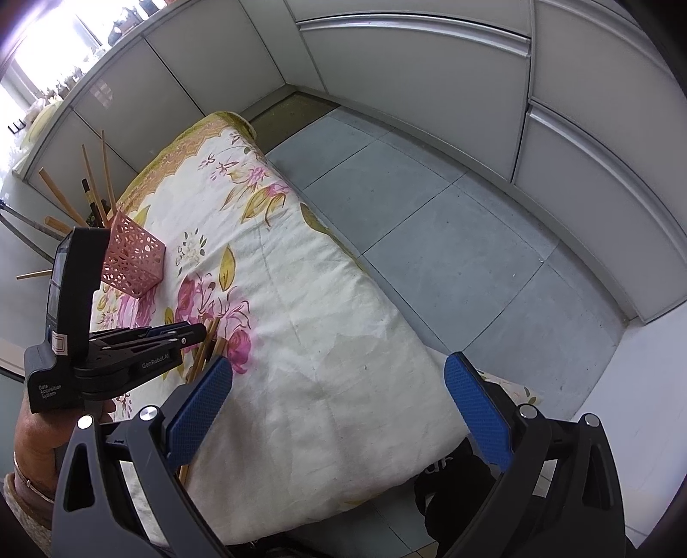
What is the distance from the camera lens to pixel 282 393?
7.49 inches

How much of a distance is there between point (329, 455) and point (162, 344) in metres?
0.136

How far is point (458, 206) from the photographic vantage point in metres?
0.560

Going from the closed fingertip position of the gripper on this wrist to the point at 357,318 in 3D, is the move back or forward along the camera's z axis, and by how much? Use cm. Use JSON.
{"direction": "forward", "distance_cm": 6.6}

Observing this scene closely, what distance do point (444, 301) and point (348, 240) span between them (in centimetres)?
26.4

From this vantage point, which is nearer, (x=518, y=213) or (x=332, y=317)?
(x=332, y=317)

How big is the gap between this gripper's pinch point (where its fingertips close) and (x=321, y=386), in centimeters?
6.6

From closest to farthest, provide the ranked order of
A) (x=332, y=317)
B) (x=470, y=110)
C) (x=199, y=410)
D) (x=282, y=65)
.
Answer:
1. (x=199, y=410)
2. (x=332, y=317)
3. (x=470, y=110)
4. (x=282, y=65)

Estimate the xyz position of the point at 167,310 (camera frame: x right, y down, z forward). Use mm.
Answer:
(-211, 32, 277)

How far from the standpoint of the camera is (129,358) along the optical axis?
110mm

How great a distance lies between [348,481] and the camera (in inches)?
5.79

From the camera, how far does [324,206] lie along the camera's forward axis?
0.684m

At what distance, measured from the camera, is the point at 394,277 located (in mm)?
545

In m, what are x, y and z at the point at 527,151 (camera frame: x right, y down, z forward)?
(0.340, -0.239, 0.342)

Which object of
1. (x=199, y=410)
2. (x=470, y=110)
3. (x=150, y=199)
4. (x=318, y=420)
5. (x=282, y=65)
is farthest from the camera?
(x=282, y=65)

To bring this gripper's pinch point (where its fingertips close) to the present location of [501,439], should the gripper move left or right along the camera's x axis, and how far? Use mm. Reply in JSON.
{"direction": "right", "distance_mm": 49}

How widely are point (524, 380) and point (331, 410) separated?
420mm

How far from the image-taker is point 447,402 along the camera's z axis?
152 mm

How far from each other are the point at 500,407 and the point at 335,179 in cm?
73.1

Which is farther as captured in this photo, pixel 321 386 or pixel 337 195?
pixel 337 195

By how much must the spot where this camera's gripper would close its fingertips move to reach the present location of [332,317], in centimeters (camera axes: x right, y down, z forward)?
(-0.6, -1.1, 7.2)

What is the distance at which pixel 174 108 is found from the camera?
0.782 meters

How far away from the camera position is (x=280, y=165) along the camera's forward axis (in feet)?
2.716

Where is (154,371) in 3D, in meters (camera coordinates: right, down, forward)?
(-0.113, 0.053, 0.127)

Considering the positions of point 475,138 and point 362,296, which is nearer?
point 362,296

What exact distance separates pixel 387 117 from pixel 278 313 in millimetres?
720

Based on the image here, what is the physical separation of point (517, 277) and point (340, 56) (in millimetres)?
742
